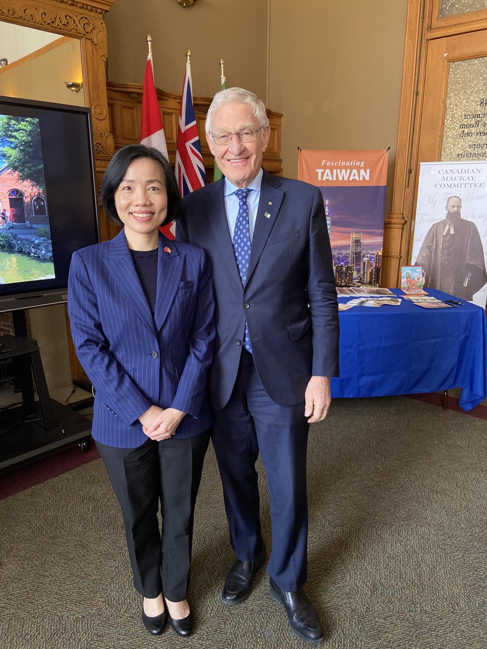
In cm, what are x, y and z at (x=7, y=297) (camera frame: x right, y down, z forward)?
(-121, -14, 244)

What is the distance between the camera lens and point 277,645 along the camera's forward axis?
1.51 m

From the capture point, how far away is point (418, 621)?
5.27ft

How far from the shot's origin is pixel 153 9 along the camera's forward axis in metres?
3.71

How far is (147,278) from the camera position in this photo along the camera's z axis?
1354 mm

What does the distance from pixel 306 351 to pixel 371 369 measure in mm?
1604

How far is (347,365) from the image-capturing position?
2.94m

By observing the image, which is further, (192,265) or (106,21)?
(106,21)

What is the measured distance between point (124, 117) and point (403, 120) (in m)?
2.29

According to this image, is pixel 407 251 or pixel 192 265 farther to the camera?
pixel 407 251

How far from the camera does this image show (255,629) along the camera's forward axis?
5.15 ft

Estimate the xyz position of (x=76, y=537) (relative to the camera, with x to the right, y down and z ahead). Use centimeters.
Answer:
(-71, 90, 202)

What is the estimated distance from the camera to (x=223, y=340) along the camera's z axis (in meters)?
1.44

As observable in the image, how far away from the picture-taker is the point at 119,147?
11.2ft

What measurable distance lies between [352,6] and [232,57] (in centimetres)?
112

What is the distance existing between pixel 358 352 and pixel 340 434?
0.52 m

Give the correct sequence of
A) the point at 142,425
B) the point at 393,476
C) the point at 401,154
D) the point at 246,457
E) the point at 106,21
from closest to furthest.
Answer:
the point at 142,425 < the point at 246,457 < the point at 393,476 < the point at 106,21 < the point at 401,154

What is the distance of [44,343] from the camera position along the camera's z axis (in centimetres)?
345

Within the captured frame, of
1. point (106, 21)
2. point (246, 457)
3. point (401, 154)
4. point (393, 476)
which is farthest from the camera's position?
point (401, 154)

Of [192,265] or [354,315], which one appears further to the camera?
[354,315]

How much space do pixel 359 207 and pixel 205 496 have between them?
8.66 ft

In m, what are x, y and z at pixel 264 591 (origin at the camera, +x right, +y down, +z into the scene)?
(0.08, 0.97, 1.72)

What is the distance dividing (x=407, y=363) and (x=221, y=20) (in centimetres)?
346
